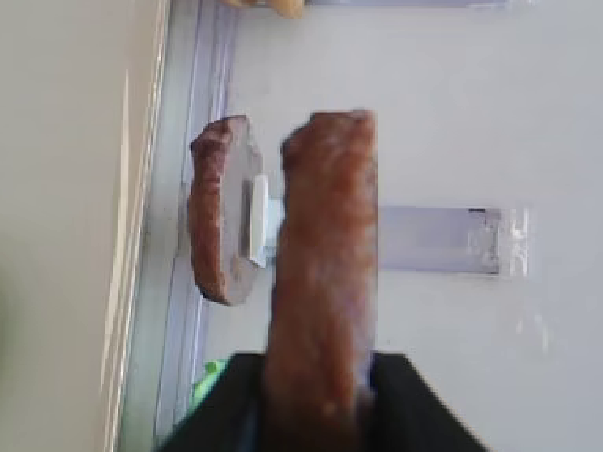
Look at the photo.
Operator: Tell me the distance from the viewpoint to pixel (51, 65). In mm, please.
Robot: It's roughly 448 mm from the lens.
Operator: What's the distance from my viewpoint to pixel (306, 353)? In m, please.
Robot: Around 0.097 m.
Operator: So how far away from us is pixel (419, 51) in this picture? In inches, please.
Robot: 16.3 in from the camera.
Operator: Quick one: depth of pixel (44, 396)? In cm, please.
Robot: Maybe 40.7 cm.
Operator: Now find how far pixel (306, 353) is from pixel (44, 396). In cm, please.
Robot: Roughly 34.6 cm.
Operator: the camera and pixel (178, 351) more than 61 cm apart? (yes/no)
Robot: no
